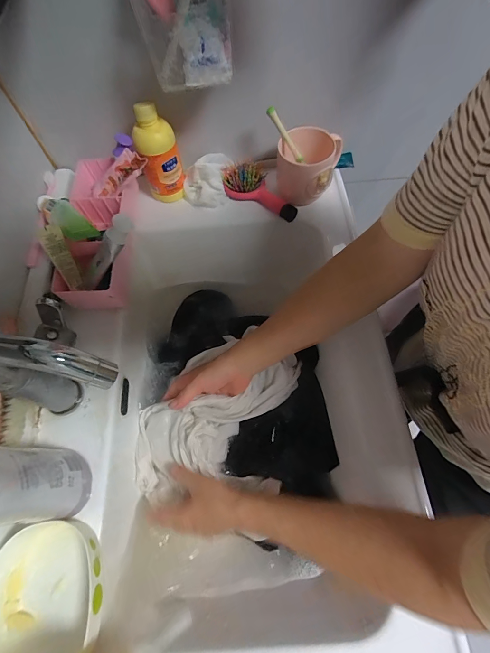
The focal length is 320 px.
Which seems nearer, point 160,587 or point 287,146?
point 160,587

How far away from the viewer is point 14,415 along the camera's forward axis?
0.37 m

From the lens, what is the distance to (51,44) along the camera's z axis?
1.351 ft

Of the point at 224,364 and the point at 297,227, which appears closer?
the point at 224,364

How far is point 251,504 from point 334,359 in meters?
0.25

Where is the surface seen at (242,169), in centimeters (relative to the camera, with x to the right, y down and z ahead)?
(-0.4, -26.1, 53.4)

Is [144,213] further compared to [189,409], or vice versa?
[144,213]

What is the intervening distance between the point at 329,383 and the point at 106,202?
0.44m

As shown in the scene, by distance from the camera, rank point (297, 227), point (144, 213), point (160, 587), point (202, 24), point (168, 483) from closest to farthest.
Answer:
point (202, 24)
point (160, 587)
point (168, 483)
point (297, 227)
point (144, 213)

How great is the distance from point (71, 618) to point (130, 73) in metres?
0.69

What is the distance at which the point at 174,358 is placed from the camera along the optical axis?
21.47 inches

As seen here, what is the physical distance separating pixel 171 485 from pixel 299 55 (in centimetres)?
63.4

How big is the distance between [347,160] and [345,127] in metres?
0.05

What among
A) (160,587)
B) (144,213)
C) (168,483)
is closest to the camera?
(160,587)

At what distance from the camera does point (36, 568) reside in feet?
1.15

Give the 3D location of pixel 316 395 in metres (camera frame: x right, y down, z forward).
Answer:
(0.113, 0.108, 0.507)

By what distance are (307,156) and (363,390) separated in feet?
1.20

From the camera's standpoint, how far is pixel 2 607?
33.0 centimetres

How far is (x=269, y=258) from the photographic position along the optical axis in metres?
0.59

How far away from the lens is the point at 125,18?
1.373ft

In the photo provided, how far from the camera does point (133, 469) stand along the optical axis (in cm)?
47.6

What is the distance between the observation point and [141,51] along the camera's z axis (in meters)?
0.46

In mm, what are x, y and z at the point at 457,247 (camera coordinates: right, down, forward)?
(161, -61, 245)
